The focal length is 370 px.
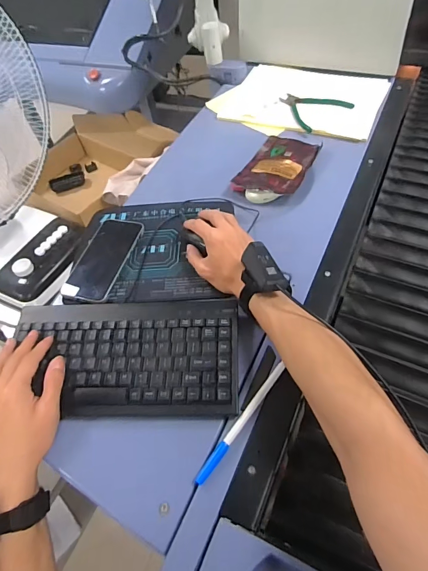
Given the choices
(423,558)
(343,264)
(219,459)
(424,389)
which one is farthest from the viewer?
(343,264)

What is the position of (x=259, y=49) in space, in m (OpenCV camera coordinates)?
(0.106, -0.550, 0.858)

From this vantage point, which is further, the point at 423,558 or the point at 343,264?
the point at 343,264

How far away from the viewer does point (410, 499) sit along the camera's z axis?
0.791ft

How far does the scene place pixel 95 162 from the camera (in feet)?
3.951

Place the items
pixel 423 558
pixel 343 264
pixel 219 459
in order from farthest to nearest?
pixel 343 264, pixel 219 459, pixel 423 558

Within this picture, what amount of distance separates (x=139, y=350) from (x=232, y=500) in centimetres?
19.3

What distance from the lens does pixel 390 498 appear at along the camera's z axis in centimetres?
24.9

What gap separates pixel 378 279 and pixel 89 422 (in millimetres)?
421

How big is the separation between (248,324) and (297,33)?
0.709 meters

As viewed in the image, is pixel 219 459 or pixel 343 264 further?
pixel 343 264

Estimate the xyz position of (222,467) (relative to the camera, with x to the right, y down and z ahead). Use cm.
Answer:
(0.9, 18.9, 38.4)

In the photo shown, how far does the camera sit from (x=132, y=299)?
0.530m

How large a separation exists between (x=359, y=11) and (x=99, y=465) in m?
0.936

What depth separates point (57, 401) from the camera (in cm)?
41.7

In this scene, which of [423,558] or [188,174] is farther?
[188,174]

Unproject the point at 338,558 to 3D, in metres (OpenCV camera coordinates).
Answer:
(0.113, 0.247, 0.334)

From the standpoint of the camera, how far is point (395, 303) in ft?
1.653

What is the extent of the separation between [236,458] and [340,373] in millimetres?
155

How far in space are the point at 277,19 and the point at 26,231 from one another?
787mm

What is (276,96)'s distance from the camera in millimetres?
800

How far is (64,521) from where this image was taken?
77.6cm

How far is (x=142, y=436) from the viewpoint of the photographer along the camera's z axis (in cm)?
41.0
